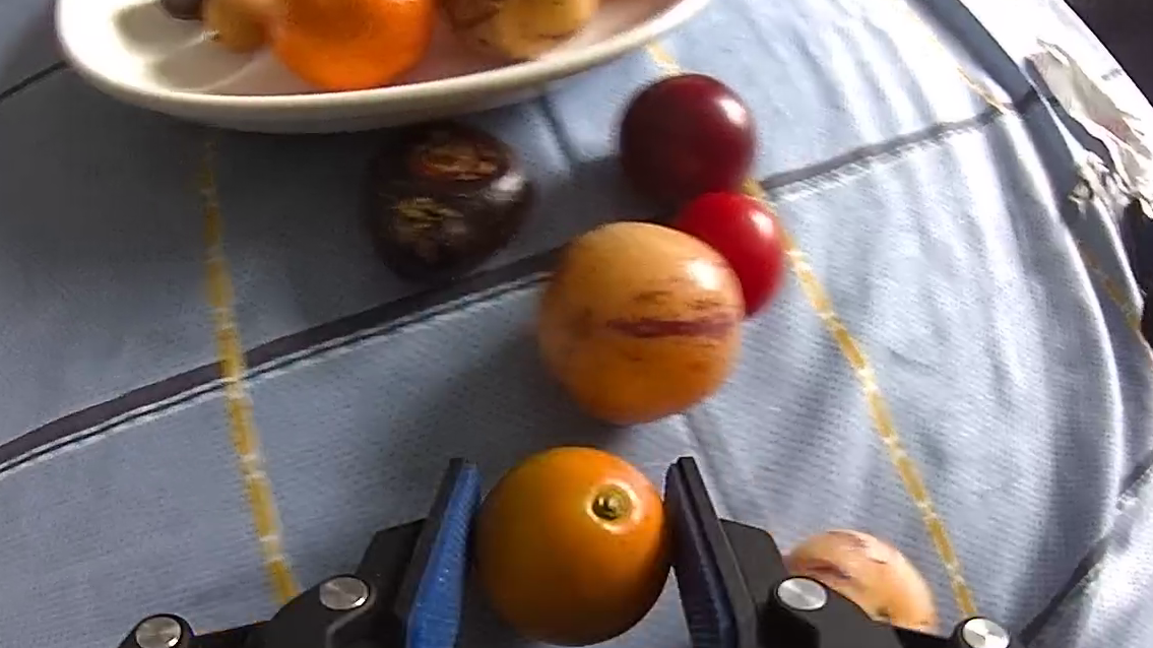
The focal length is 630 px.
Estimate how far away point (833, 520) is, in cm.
14.3
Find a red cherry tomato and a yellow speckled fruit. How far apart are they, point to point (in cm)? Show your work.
Red cherry tomato: pixel (733, 223), depth ≈ 14.5 cm
Yellow speckled fruit: pixel (643, 307), depth ≈ 11.8 cm
Difference in the image plane ≈ 3.3 cm
Depth difference = 14.5 - 11.8 = 2.7 cm
Straight-line distance = sqrt(difference in the image plane^2 + depth difference^2) = sqrt(3.3^2 + 2.7^2) = 4.3 cm
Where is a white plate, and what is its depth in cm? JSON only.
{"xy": [152, 59], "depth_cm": 16.4}
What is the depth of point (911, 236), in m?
0.188
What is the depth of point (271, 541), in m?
0.125
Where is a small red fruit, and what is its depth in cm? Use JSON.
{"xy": [683, 132], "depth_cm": 15.3}
